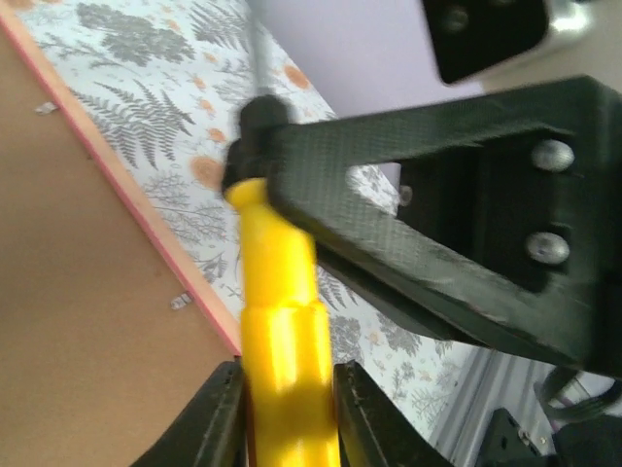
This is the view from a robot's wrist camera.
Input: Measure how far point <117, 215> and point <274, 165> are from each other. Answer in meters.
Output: Around 0.252 m
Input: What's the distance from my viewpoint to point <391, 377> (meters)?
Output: Around 0.400 m
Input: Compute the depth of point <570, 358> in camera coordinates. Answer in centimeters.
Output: Around 9.1 cm
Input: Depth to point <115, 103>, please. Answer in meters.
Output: Around 0.366 m
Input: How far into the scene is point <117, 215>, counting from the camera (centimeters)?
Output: Around 29.3 cm
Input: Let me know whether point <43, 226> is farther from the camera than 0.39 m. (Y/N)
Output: N
